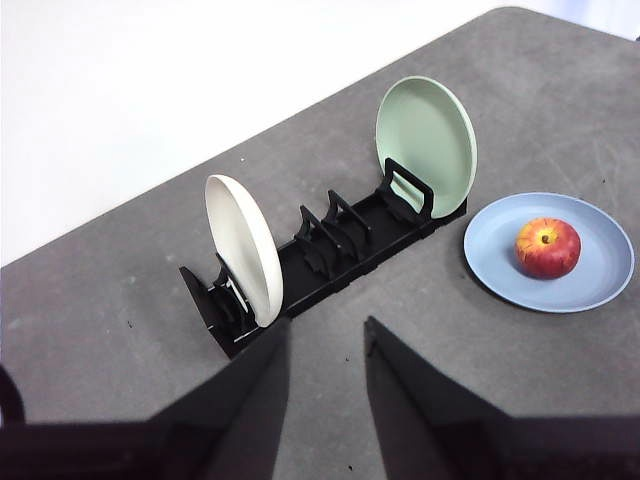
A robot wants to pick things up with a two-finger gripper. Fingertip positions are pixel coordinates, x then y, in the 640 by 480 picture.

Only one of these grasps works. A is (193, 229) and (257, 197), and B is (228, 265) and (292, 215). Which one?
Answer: A

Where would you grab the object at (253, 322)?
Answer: [[189, 229], [256, 193]]

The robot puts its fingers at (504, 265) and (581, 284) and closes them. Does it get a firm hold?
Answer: No

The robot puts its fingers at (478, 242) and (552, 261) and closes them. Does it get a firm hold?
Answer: No

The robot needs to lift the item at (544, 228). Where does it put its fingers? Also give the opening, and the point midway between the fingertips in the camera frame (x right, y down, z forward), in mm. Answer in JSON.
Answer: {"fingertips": [[508, 242], [586, 260]], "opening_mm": 90, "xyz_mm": [271, 13, 565]}

